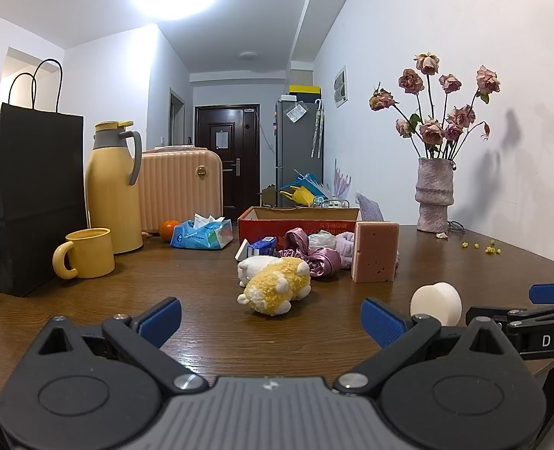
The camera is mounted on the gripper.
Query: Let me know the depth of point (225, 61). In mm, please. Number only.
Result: 3906
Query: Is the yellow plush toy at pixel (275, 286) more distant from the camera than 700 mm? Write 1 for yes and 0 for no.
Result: 0
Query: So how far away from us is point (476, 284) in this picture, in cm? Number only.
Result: 40.3
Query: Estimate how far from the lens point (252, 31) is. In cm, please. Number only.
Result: 291.8
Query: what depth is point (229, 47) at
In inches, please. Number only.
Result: 133.5
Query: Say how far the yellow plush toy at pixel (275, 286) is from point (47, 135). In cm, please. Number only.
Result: 50.0
